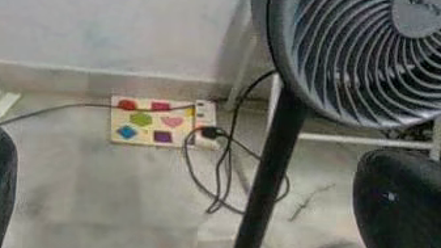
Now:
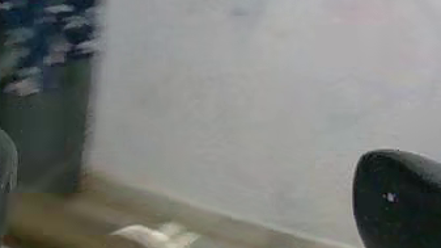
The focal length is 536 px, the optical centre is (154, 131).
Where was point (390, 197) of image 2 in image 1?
on the gripper
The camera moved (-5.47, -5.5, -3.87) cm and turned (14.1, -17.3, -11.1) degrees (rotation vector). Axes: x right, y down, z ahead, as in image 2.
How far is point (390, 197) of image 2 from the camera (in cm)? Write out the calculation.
Same point in image 1: it moves with the camera, so can't triangulate
Depth ≈ 9.2 cm
